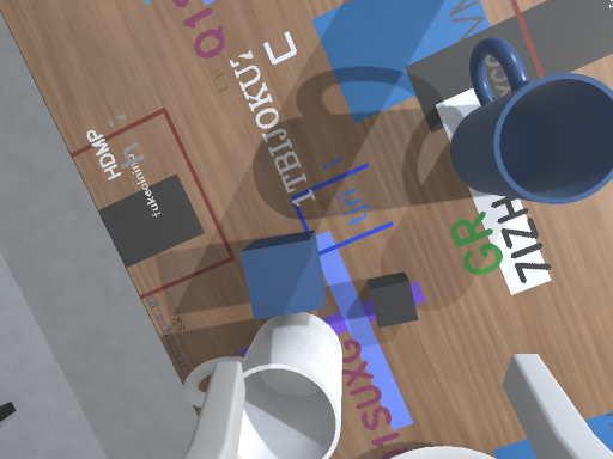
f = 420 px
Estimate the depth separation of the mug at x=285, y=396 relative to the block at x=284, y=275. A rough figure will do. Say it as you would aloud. Six centimetres.
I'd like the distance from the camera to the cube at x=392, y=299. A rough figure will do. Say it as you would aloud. Thirty-one centimetres.
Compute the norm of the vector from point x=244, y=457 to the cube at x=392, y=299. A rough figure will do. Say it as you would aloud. Fifteen centimetres.
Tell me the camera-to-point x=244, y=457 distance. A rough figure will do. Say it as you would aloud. Twenty-seven centimetres.
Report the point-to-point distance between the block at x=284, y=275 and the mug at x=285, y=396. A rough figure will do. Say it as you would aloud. Twelve centimetres.
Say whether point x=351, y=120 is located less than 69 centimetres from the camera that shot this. Yes.
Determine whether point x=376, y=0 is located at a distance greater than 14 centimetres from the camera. Yes.
